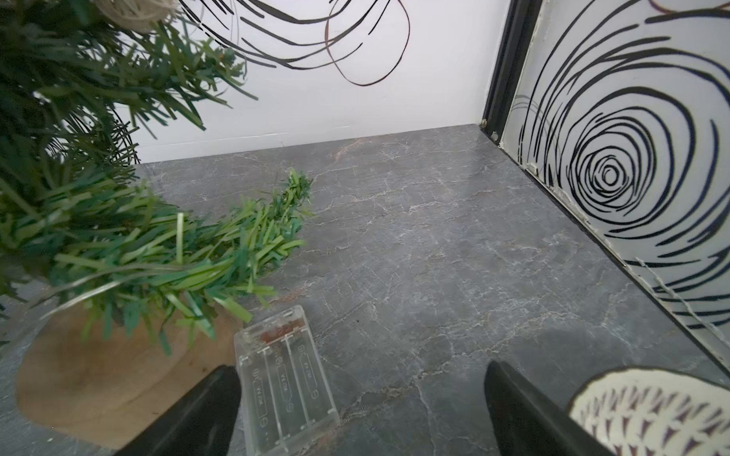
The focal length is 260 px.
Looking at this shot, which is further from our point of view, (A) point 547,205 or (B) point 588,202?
(B) point 588,202

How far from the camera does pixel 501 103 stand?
443 mm

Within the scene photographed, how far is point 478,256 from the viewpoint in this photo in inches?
9.76

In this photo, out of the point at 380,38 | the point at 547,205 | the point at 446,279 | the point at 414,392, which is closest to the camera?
the point at 414,392

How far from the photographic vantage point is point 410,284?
0.758ft

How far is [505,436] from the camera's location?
0.288 ft

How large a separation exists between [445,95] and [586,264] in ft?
1.060

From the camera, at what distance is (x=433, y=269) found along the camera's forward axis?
240 millimetres

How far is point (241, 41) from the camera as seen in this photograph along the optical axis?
370mm

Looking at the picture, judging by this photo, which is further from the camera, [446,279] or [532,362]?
[446,279]

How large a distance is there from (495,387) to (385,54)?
426 millimetres

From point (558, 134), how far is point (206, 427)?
17.69 inches

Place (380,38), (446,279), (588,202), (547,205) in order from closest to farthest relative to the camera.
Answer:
1. (446,279)
2. (547,205)
3. (588,202)
4. (380,38)

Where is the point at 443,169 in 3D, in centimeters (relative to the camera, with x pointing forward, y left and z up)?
(35.2, -10.4, 7.3)

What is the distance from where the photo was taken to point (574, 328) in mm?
196

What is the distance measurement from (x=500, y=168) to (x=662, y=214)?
6.02 inches

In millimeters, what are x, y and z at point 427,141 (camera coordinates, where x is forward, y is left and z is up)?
(408, -96, 124)

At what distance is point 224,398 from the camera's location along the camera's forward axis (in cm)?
8.5

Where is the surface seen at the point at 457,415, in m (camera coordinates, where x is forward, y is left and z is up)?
(0.164, -0.057, -0.107)

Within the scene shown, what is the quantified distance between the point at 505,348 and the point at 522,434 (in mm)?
125

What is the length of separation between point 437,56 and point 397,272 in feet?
1.118

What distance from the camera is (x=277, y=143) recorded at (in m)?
0.459

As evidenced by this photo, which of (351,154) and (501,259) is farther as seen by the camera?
(351,154)
